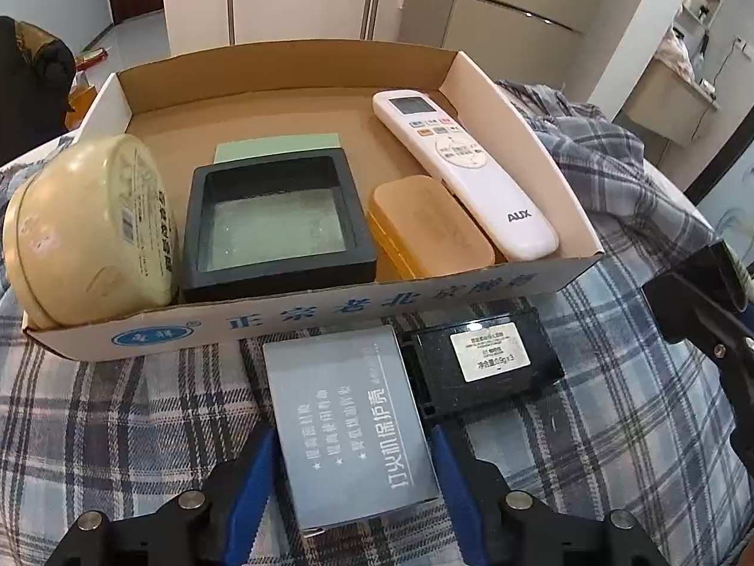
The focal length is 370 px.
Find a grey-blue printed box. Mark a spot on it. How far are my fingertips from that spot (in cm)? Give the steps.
Where the fingertips would meet: at (356, 430), depth ≈ 13.1 cm
Grey-blue printed box: at (355, 452), depth ≈ 11.0 cm
Ahead = object depth − fingertip depth = 11.0 − 13.1 = -2.1 cm
Right of the fingertips ≈ 0.0 cm
Down from the fingertips ≈ 0.2 cm
Distance = √(ahead² + right² + down²) = √((-2.1)² + 0.0² + 0.2²) = 2.1 cm
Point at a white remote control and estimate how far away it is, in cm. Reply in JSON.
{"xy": [424, 128], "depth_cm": 18.2}
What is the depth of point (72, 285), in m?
0.084
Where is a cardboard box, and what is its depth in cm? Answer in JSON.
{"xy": [187, 104], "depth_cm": 19.2}
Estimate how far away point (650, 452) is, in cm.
14.2
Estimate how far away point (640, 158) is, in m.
0.227
